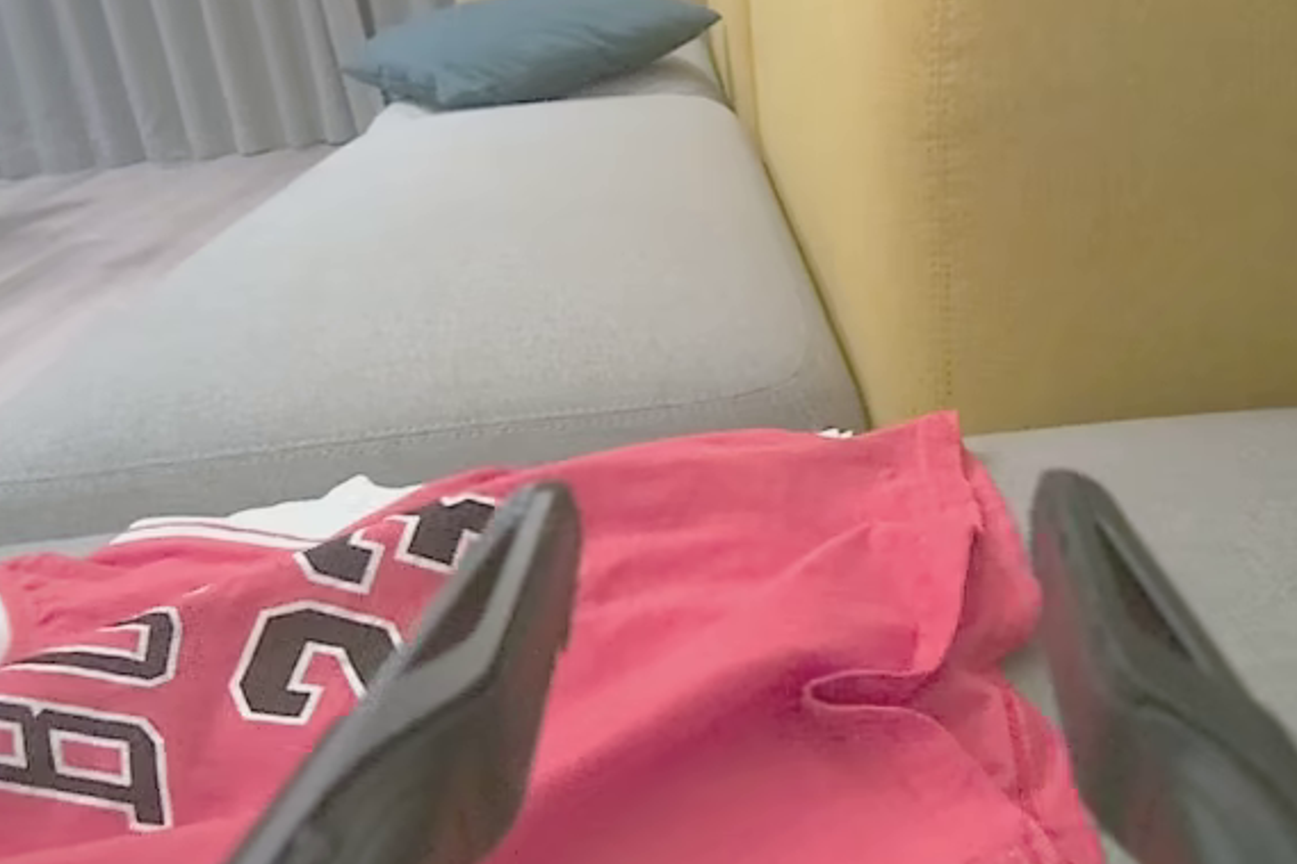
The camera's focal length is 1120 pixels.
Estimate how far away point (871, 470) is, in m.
0.408
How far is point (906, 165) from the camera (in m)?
0.584
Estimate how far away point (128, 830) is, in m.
0.278
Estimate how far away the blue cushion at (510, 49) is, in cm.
176.7
